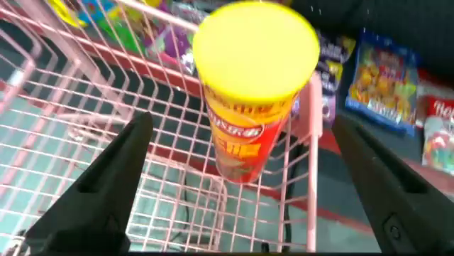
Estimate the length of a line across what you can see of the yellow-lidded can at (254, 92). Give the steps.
Actual size ≈ 6.4 cm
Edge pixels: (195, 61), (289, 110)
Apparent size = √((289 - 195)² + (110 - 61)²) = 106 px
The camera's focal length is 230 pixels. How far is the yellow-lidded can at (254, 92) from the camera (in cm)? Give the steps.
Distance = focal length × actual size / apparent size = 230 × 6.4 / 106 = 13.9 cm
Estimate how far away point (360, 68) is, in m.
0.506
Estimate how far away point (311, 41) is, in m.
0.135
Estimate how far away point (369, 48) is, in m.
0.528
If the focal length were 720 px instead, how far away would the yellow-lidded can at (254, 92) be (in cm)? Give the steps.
Distance = focal length × actual size / apparent size = 720 × 6.4 / 106 = 43.5 cm
